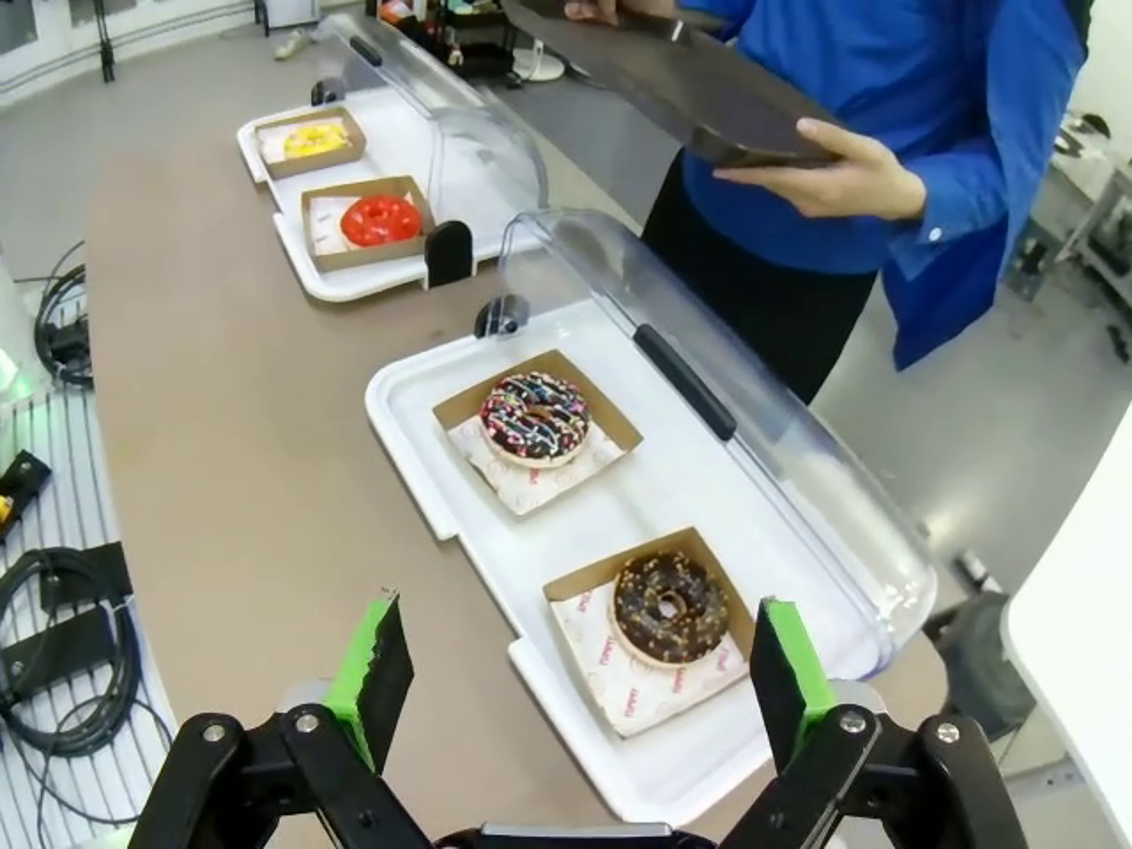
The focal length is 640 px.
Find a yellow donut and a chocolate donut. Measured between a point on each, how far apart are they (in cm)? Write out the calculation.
Yellow donut: at (312, 140), depth ~ 78.1 cm
Chocolate donut: at (669, 605), depth ~ 47.8 cm
Offset across the image ~ 69.5 cm
Depth offset = 78.1 - 47.8 = 30.3 cm
Distance = sqrt(offset across the image**2 + depth offset**2) = sqrt(69.5**2 + 30.3**2) = 75.8 cm
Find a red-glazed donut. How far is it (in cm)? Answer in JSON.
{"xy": [379, 220], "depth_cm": 67.8}
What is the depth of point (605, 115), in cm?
285.6
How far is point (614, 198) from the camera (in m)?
2.417
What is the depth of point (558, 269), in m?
0.481
